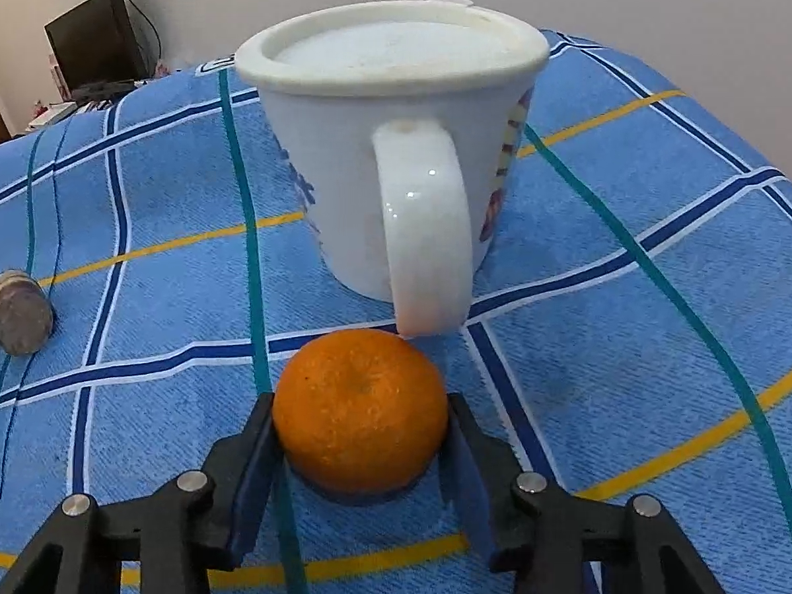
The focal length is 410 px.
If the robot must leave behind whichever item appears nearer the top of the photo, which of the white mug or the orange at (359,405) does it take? the orange
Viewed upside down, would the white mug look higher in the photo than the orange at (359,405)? no
